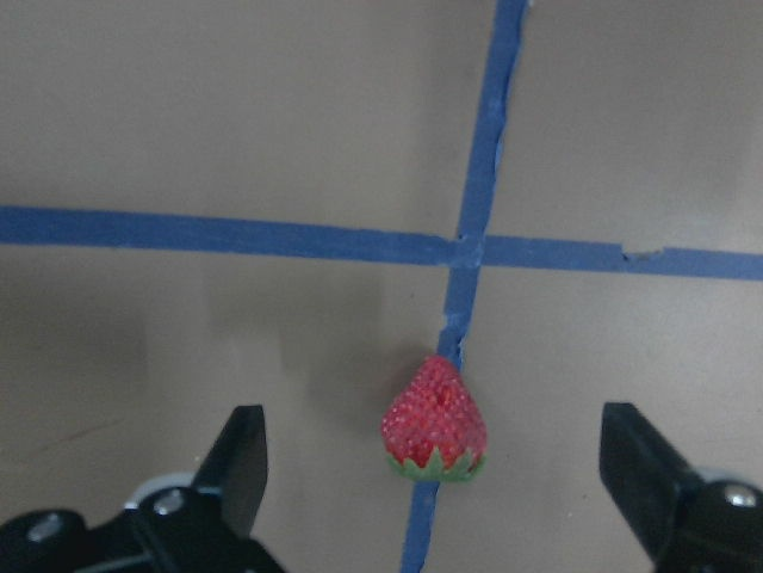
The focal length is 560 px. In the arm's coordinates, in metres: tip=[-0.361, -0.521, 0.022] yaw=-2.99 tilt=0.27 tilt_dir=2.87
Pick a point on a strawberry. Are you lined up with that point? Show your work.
Strawberry: pixel (433, 426)
Where the gripper would land: (430, 419)
Gap right in the image ≈ 0.001 m
Gap up in the image ≈ -0.002 m
Image right, in the arm's axes = (cos(yaw), sin(yaw)) = (cos(-2.99), sin(-2.99)) = (-0.989, -0.151)
Image up, in the arm's axes = (-sin(yaw), cos(yaw)) = (0.151, -0.989)
Move = gap right * image right + gap up * image up = 0.001 * (-0.989, -0.151) + (-0.002) * (0.151, -0.989) = (-0.001, 0.002) m
Target = tip + move = (-0.361, -0.521) + (-0.001, 0.002) = (-0.362, -0.519) m
Length of the move = sqrt((-0.001)^2 + 0.002^2) = 0.002 m
Lined up (within 0.02 m)? 0.002 < 0.02, so yes
